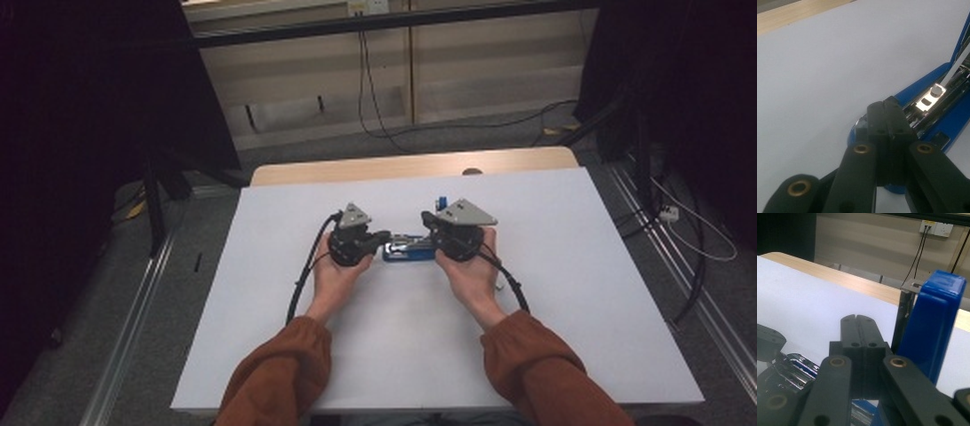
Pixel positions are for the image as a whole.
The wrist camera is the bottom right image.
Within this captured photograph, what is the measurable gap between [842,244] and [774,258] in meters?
1.037

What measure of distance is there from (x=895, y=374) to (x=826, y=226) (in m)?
1.539

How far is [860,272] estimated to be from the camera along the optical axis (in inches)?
58.71

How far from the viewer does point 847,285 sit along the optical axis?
1.305 ft

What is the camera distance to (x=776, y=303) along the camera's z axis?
27.7cm

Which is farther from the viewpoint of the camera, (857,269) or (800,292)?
(857,269)

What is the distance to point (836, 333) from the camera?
0.795ft

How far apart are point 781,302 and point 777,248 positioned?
0.780 metres

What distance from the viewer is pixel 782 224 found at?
0.892 metres

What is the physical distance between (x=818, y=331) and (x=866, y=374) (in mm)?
172

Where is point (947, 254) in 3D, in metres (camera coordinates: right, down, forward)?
(0.507, -0.395, 1.248)

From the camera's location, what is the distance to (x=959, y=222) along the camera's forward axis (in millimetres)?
873

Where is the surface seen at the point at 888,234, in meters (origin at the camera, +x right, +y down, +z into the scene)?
(0.160, -0.554, 1.284)

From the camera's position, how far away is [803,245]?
1.094 m

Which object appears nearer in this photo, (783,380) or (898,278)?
(783,380)

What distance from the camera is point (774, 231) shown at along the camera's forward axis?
0.864 metres

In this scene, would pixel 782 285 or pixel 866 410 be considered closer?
pixel 866 410

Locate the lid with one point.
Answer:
(930, 329)
